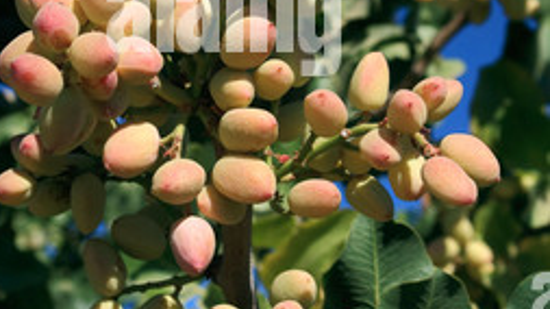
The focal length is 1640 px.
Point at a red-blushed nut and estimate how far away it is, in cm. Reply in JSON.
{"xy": [192, 244], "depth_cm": 51.9}
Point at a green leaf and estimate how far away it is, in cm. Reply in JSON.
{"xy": [372, 283], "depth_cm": 61.7}
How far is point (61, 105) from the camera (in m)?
0.507
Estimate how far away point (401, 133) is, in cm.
52.6
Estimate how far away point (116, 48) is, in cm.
50.9
